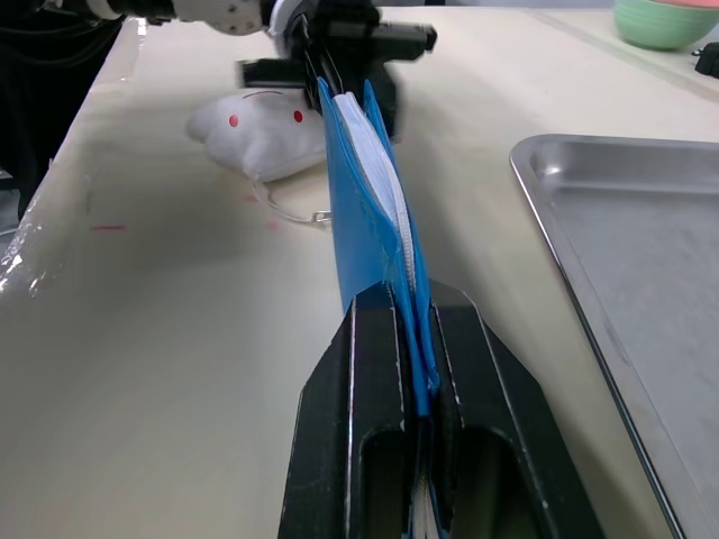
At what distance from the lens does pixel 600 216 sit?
0.832ft

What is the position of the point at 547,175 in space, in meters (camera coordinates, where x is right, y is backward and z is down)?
(0.119, -0.281, -0.057)

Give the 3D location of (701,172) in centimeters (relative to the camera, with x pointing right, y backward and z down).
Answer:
(22.1, -28.6, -6.1)

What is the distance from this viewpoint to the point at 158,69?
42.1 cm

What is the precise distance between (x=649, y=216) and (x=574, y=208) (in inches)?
1.82

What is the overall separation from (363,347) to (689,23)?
657 mm

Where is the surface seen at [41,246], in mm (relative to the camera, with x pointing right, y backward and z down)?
(-161, -221, -10)

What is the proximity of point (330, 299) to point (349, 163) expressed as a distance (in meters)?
0.09

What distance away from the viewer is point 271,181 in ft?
0.89

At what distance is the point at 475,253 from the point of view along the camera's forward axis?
22.4 cm

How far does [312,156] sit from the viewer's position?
26.1 centimetres

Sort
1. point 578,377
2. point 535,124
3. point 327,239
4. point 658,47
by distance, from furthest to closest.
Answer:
point 658,47, point 535,124, point 327,239, point 578,377

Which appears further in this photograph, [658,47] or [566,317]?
[658,47]

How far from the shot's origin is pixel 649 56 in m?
0.54

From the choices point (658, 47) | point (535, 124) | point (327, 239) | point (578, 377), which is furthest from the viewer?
point (658, 47)

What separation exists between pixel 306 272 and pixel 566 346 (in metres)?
0.12

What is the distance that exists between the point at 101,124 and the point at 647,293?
368 mm

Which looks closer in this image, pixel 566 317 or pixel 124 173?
pixel 566 317

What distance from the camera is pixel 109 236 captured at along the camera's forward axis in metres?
0.23

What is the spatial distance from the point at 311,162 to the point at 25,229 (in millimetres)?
157

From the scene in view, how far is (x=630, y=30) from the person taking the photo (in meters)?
0.56

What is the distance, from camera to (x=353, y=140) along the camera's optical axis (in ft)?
0.43

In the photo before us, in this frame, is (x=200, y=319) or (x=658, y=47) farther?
(x=658, y=47)
